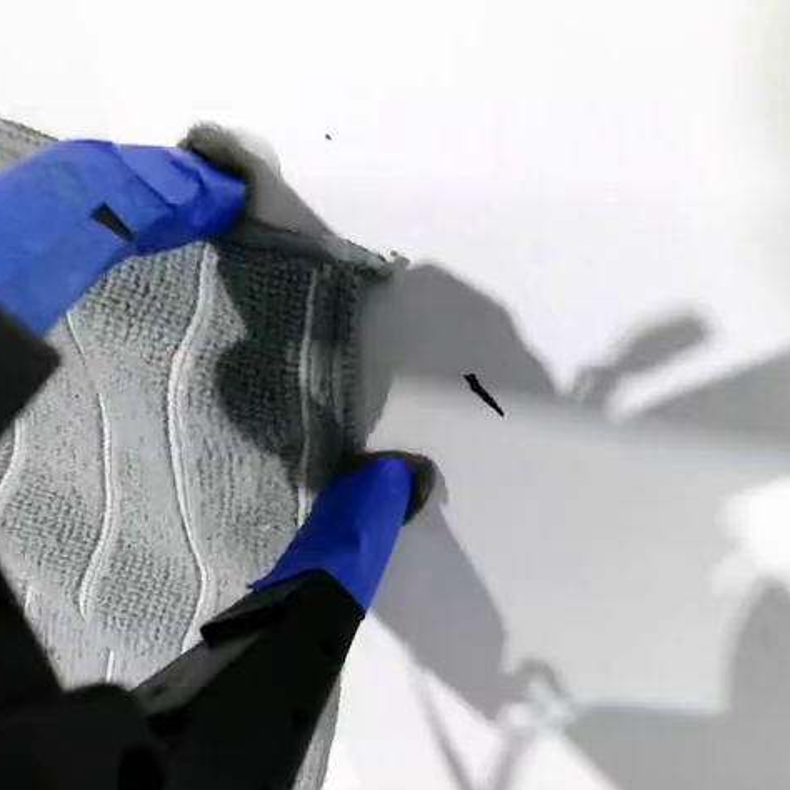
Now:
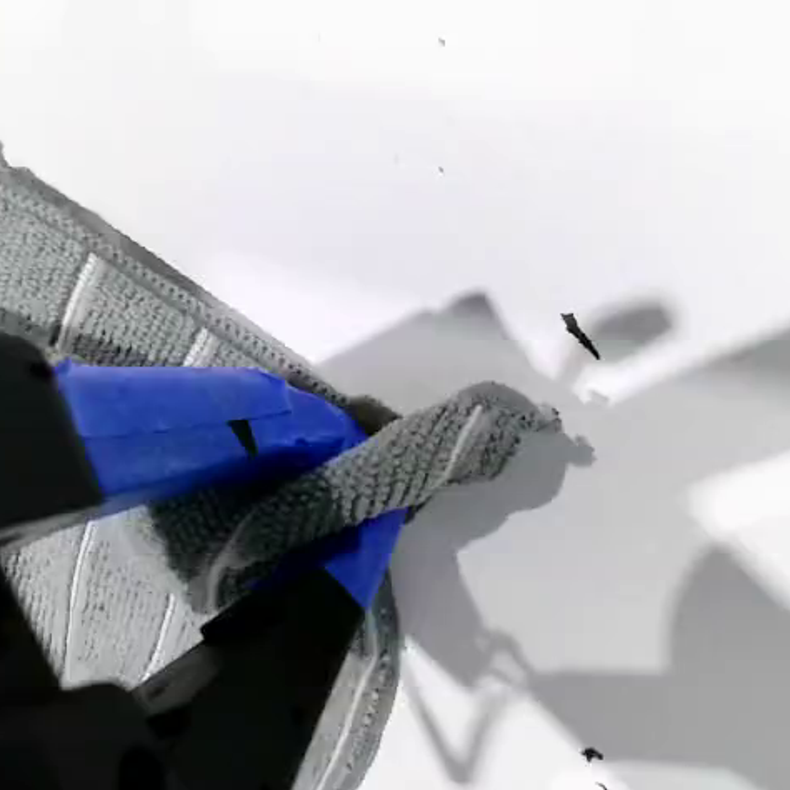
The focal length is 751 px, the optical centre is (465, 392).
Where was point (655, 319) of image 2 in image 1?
moved
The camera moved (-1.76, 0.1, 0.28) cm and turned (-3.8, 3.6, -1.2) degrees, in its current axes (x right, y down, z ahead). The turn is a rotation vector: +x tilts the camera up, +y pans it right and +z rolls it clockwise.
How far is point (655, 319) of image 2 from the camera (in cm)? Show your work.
In image 1: it moved, so can't triangulate
Estimated depth ~ 10.5 cm
